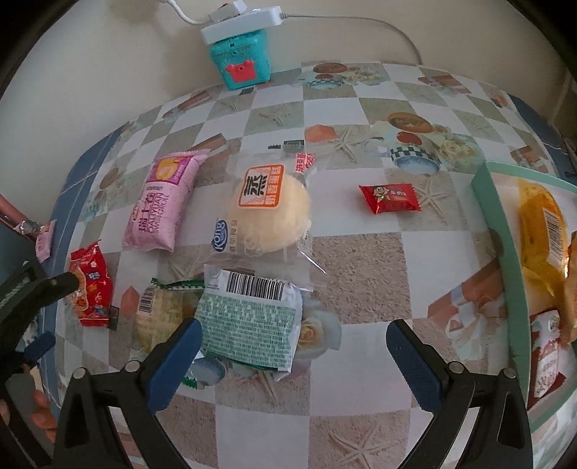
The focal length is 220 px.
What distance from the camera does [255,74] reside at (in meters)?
0.245

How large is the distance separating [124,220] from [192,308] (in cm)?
16.0

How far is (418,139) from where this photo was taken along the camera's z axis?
0.174 m

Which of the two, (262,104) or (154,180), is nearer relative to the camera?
(154,180)

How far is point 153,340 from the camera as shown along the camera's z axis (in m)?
0.125

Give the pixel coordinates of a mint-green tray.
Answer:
(505,231)

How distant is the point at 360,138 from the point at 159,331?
23.4cm

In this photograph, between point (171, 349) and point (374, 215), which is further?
point (374, 215)

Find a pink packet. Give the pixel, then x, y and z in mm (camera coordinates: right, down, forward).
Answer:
(162, 207), at (-106, -38, 157)

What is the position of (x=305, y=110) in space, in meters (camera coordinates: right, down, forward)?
(0.016, -0.163, 0.213)

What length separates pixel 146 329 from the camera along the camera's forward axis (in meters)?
0.129

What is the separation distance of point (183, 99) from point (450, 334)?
19.30 inches

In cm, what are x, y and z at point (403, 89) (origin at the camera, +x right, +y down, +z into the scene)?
(15.2, -22.5, 21.1)

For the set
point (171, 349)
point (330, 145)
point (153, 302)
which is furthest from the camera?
point (330, 145)

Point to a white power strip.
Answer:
(241, 21)

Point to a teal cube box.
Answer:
(245,60)

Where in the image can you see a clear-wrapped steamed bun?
(271,213)

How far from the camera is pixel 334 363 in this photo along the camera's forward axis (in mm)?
124

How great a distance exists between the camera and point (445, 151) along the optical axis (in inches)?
6.48

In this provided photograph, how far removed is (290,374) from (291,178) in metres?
0.120

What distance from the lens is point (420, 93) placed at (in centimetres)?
20.5

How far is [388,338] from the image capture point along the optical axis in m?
0.100

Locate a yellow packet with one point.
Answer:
[541, 231]
